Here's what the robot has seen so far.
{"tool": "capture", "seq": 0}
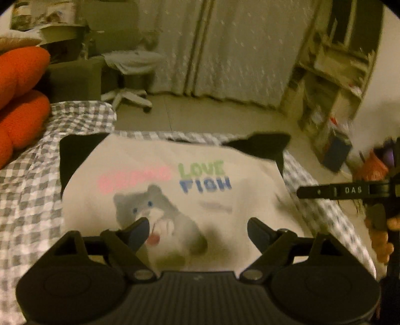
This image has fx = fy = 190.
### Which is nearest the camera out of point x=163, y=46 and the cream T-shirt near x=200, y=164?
the cream T-shirt near x=200, y=164

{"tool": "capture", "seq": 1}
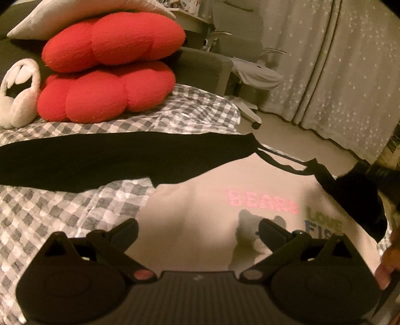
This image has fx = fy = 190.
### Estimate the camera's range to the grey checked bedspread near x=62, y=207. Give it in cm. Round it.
18 cm

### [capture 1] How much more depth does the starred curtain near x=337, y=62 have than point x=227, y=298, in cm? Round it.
99 cm

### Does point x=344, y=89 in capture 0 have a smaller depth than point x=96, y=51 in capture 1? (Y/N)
N

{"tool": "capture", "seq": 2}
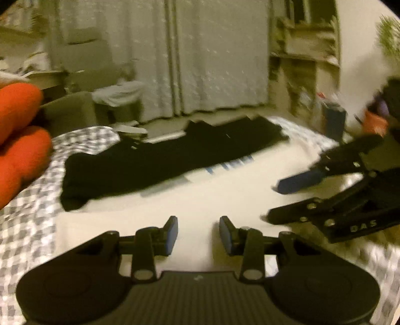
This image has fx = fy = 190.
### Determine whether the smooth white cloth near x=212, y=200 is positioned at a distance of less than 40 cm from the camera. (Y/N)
Y

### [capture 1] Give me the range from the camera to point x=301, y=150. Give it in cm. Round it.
126 cm

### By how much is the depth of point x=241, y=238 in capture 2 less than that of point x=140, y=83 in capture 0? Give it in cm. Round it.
140 cm

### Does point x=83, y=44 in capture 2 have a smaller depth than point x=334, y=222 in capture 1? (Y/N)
N

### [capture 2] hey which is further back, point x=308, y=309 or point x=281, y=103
point x=281, y=103

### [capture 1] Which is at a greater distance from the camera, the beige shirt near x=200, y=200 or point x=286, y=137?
point x=286, y=137

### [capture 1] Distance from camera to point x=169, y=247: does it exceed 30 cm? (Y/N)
N

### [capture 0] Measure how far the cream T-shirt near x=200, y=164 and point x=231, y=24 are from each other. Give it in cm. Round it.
173 cm

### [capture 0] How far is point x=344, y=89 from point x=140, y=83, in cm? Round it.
191 cm

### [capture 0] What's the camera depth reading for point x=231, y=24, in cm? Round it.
128 cm

